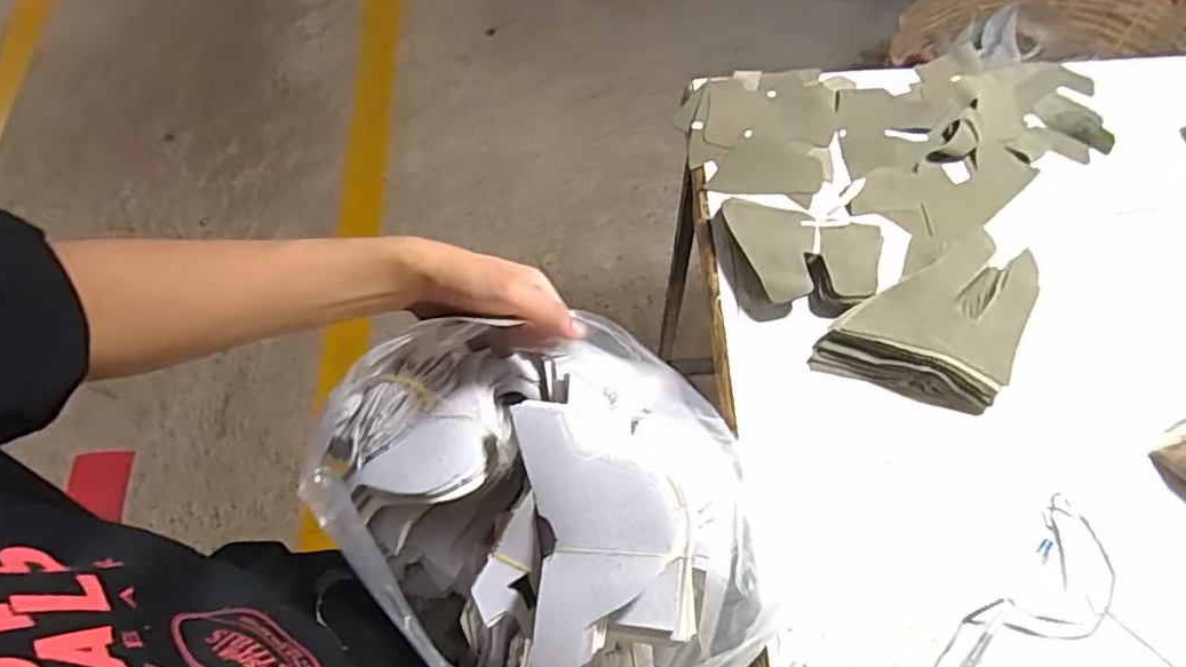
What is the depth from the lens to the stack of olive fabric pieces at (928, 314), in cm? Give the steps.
Edges: (829, 325), (1007, 384)
Actual span parallel to the image plane: about 17.9 cm
Apparent span = sqrt((1007 - 829)^2 + (384 - 325)^2) = 188 px
Focal length: about 670 px
Distance from the camera = focal length * actual span / apparent span = 670 * 17.9 / 188 = 63.8 cm
